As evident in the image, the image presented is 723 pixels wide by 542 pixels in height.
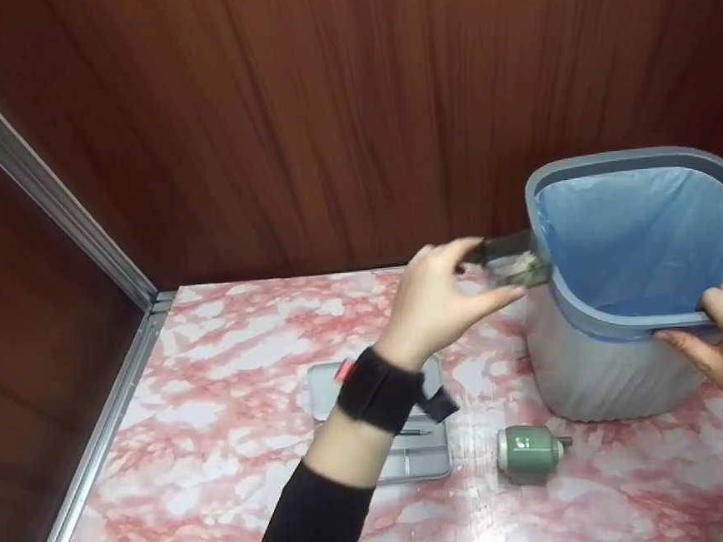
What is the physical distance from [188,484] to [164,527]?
0.057m

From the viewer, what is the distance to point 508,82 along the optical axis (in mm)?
618

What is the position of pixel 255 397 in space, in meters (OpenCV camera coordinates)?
(-0.171, 0.208, 0.741)

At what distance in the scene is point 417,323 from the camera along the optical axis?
35.3 cm

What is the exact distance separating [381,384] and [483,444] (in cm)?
35.2

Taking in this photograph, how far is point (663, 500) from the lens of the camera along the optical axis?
50.9 cm

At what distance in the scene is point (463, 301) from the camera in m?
0.357

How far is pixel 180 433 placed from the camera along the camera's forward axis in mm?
724

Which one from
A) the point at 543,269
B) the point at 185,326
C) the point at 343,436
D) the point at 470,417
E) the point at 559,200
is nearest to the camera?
the point at 343,436

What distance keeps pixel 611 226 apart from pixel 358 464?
442 millimetres

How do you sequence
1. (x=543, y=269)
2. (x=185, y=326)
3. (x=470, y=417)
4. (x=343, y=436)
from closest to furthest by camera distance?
1. (x=343, y=436)
2. (x=543, y=269)
3. (x=470, y=417)
4. (x=185, y=326)

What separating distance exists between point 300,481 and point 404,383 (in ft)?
0.378

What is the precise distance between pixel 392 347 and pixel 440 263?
0.269ft

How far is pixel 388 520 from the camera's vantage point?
57.2cm

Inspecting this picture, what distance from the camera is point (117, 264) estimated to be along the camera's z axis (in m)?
0.898

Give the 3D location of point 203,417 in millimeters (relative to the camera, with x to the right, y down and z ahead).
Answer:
(-252, 236, 736)

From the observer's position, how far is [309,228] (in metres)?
0.844

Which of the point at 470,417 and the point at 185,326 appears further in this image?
the point at 185,326

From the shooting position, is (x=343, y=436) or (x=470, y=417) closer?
(x=343, y=436)

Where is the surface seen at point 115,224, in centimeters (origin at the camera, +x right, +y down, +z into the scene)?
(-43.9, -8.2, 85.4)

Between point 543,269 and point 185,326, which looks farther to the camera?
point 185,326

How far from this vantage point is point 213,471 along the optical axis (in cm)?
67.0

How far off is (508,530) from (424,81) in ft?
2.019
